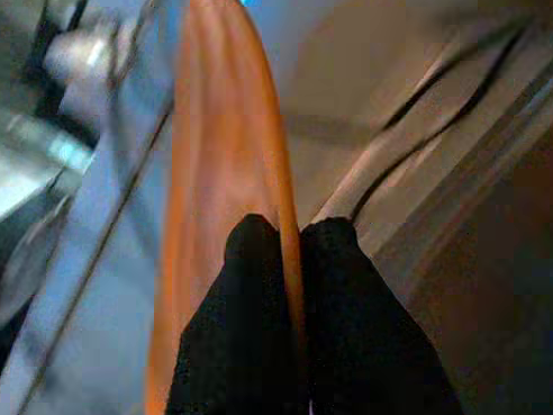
[INFO] farther from lens, the surface at (268,310) or the surface at (148,84): surface at (148,84)
[INFO] further back: the surface at (160,75) or the surface at (435,367): surface at (160,75)
[INFO] the surface at (483,102) distance from lens (mm): 305
